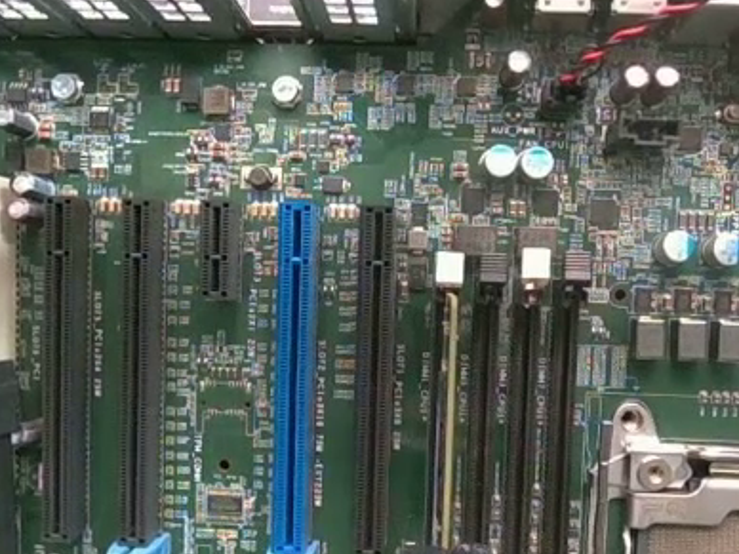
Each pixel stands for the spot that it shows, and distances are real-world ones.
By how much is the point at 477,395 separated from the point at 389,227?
0.161ft

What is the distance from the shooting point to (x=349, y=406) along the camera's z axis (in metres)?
0.198

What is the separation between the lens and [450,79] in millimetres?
197

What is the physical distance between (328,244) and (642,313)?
8.4 cm

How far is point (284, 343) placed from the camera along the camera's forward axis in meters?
0.193

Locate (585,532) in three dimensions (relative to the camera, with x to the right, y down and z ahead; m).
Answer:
(0.057, 0.067, 0.191)

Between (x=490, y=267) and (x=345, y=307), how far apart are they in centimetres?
4.2

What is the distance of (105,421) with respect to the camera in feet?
0.667

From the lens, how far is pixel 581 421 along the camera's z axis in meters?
0.193

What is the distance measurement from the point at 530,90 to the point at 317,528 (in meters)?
0.129

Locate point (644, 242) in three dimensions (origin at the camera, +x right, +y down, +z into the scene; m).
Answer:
(0.072, -0.009, 0.193)

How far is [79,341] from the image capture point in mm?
199

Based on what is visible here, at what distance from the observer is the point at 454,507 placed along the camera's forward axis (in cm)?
19.3

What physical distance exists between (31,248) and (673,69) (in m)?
0.175

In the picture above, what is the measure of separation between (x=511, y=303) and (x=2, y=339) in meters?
0.133

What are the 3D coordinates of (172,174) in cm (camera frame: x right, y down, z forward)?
(-5.2, -2.7, 20.3)

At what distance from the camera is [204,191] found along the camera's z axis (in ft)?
0.663

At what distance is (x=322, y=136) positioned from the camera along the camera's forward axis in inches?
7.83
